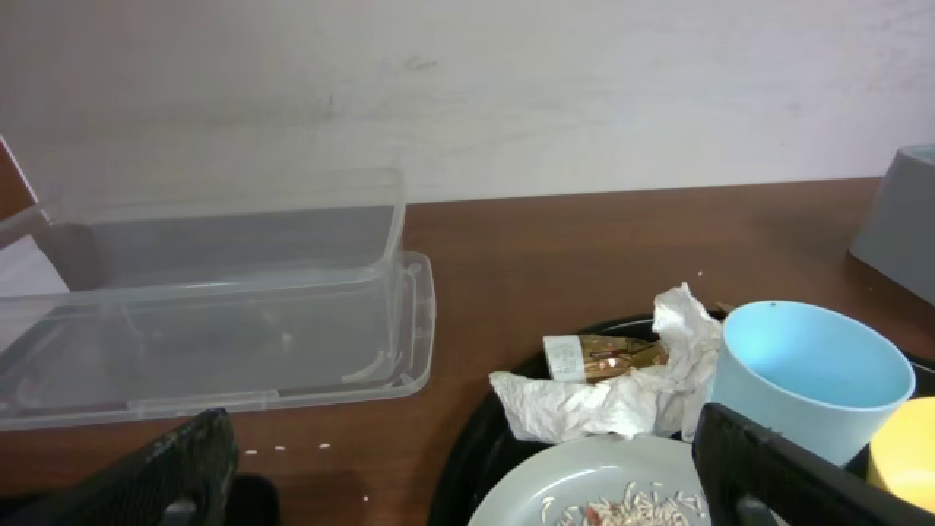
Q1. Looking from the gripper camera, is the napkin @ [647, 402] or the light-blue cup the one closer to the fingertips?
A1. the napkin

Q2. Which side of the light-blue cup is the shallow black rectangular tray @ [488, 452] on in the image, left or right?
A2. left

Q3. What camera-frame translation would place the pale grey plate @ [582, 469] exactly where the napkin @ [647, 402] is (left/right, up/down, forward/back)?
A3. right: 1.6 inches; up: 1.2 inches; forward: 0.6 inches

